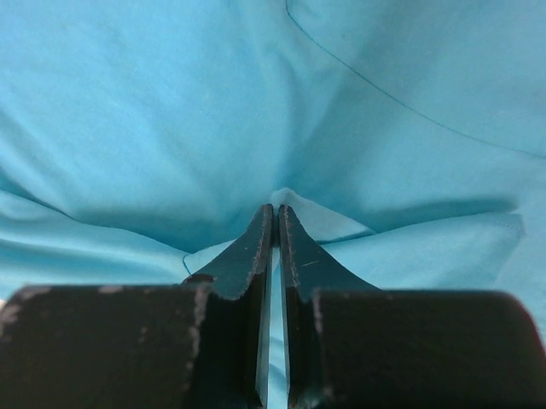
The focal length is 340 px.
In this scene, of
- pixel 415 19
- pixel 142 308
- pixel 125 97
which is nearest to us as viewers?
pixel 142 308

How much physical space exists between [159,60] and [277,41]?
2.59 inches

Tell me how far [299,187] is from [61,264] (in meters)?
0.172

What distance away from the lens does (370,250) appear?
192mm

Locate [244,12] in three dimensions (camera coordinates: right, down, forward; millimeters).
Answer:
(-16, -97, 165)

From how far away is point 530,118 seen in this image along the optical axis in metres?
0.157

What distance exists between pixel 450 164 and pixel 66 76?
218 mm

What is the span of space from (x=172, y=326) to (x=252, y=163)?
15.8 cm

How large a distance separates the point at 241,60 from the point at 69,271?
181mm

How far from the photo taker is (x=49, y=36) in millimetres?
183

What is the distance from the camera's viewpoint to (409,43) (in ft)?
0.517

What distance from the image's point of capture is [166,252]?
21.1 centimetres

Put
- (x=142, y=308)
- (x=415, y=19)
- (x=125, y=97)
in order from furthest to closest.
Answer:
(x=125, y=97) > (x=415, y=19) > (x=142, y=308)

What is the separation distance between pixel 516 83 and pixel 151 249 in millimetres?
218

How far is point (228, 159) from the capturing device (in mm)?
192

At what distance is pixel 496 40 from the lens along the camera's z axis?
0.494 feet

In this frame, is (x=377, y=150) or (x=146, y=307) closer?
(x=146, y=307)

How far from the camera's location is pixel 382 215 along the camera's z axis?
189 mm

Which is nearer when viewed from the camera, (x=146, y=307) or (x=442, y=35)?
(x=146, y=307)

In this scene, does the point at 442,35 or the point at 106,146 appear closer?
the point at 442,35

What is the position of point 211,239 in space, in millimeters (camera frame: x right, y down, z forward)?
(-41, 20, 211)

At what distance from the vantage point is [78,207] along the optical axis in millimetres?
212

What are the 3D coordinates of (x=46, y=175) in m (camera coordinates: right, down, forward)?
(-0.145, -0.019, 0.208)
